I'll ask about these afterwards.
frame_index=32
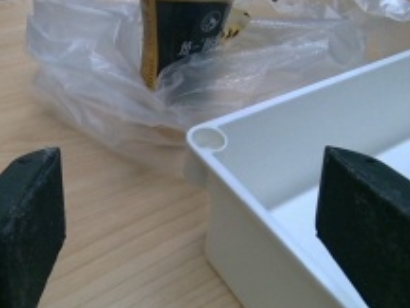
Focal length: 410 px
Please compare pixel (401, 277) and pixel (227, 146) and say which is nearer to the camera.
Pixel (401, 277).

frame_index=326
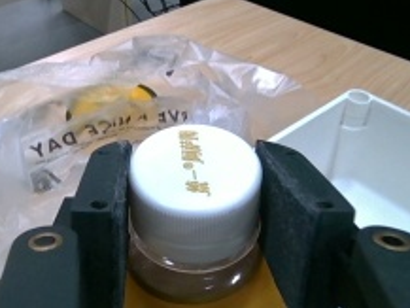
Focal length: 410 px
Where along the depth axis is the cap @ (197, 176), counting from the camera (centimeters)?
8.4 cm.

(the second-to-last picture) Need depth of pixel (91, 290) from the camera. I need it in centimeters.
21.2 cm.

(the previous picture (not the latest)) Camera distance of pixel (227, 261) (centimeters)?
21.2 cm.

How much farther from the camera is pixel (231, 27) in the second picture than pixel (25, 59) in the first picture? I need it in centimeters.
25.4 cm.

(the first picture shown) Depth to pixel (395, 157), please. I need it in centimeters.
33.0 cm.

